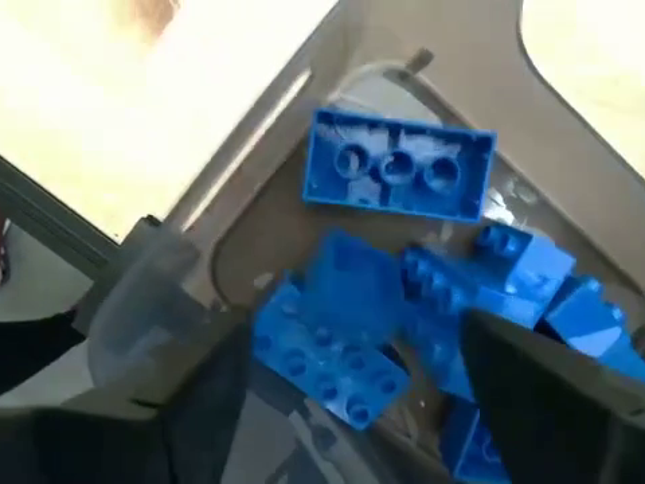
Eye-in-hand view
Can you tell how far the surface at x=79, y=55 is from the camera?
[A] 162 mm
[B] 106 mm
[A]
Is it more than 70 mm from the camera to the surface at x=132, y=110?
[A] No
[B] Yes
[B]
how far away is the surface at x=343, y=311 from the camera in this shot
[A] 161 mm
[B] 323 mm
[A]
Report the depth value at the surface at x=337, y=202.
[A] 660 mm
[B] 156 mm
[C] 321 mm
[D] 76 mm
[B]
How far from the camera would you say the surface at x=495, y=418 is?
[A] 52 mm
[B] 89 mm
[B]
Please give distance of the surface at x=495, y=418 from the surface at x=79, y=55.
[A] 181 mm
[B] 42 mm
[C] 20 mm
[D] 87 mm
[A]
